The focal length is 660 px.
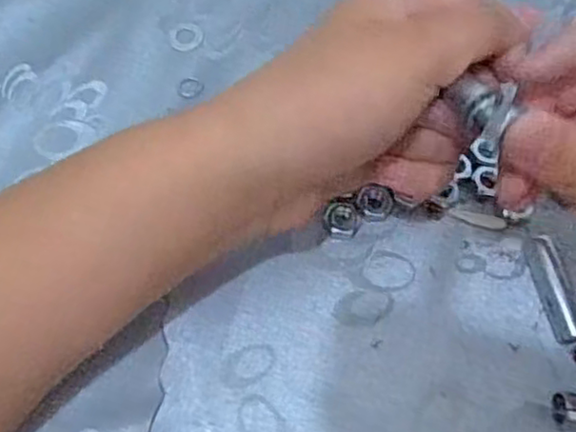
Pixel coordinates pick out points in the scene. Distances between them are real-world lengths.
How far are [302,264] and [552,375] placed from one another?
9.8 centimetres

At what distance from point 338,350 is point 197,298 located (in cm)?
5.5

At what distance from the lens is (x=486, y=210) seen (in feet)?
0.907

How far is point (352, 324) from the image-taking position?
0.257 m

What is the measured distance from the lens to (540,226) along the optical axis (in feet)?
0.902

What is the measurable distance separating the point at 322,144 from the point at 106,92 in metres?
0.131

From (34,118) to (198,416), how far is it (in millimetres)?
140

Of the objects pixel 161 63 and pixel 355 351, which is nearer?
pixel 355 351

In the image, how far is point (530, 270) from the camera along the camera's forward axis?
10.58 inches

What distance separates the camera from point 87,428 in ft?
0.749

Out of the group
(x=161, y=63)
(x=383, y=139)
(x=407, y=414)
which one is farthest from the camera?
(x=161, y=63)

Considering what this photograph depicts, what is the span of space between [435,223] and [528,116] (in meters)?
0.094

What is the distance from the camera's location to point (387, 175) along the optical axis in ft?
0.740

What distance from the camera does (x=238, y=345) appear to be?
249mm

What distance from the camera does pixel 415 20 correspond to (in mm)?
197

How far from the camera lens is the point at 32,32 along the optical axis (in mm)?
291

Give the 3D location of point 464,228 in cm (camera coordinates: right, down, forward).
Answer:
(7.0, 0.4, 27.3)

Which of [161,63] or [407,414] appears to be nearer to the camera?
[407,414]

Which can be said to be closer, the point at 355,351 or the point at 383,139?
the point at 383,139

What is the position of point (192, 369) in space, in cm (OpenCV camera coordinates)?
(-3.4, 5.4, 24.2)

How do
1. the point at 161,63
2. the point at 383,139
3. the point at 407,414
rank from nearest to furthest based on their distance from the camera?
the point at 383,139, the point at 407,414, the point at 161,63

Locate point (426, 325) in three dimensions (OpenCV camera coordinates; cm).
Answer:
(5.1, 4.0, 25.8)

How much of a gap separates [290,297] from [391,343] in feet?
0.133
